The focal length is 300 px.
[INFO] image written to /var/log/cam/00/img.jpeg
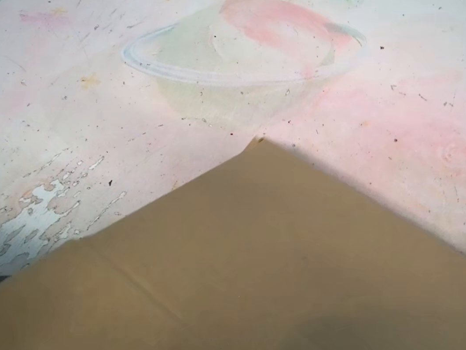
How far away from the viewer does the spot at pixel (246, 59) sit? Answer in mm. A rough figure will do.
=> 350
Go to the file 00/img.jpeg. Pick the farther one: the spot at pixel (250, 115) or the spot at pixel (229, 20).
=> spot at pixel (229, 20)
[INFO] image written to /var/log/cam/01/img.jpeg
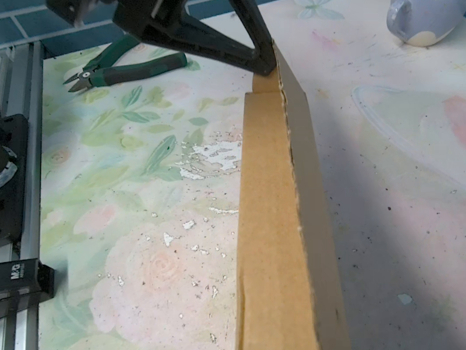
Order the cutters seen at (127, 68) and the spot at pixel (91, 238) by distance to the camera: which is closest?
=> spot at pixel (91, 238)
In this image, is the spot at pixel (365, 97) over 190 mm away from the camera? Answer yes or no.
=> Yes
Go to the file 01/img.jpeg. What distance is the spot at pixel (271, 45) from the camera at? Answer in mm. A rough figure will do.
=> 198
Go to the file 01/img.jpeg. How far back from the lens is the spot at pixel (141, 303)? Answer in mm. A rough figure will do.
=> 284
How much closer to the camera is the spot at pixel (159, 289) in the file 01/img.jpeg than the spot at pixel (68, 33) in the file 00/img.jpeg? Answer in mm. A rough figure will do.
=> 132
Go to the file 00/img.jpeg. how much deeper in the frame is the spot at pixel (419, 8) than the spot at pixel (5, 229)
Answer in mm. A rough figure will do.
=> 52
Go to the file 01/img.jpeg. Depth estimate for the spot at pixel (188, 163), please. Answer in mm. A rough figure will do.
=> 385
